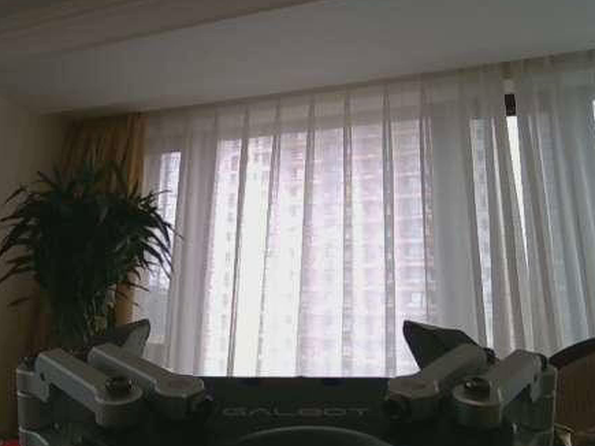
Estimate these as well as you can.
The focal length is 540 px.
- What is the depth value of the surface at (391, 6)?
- 78.1in
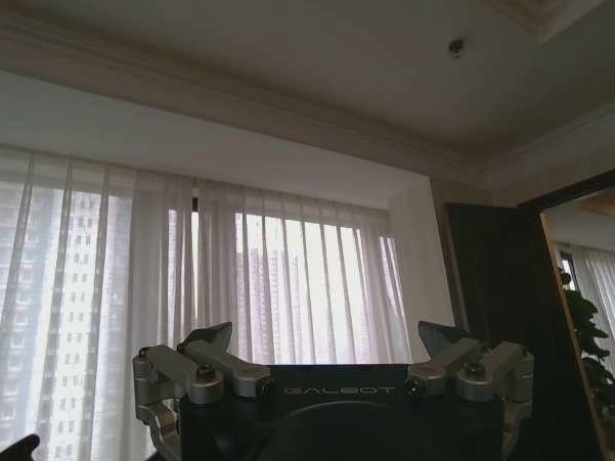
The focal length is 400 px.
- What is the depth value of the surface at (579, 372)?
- 99.1in
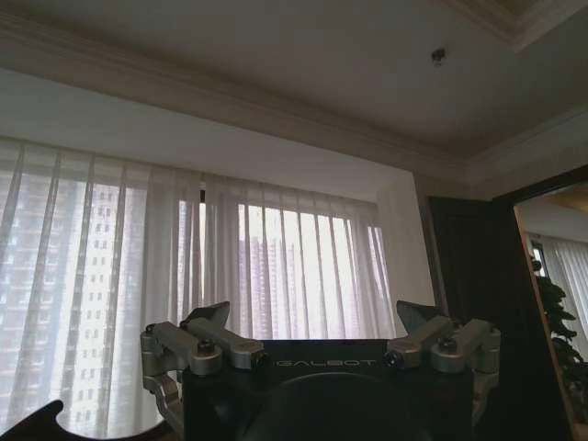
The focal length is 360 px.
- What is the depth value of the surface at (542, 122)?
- 99.7in
